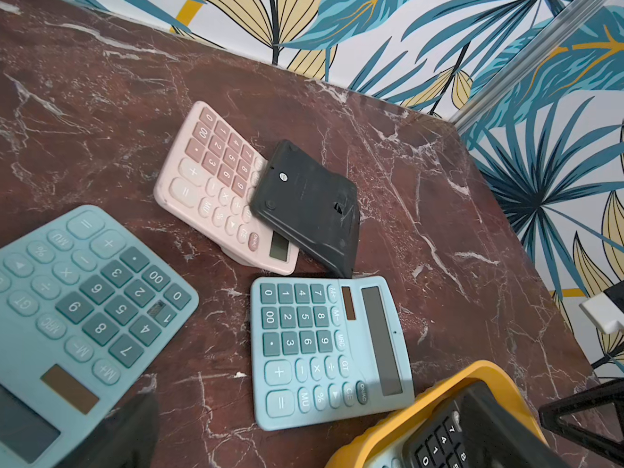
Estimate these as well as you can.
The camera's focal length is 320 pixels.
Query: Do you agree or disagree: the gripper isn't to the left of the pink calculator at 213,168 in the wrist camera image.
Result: agree
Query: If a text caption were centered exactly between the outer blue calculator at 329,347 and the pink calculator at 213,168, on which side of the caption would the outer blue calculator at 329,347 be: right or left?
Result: right
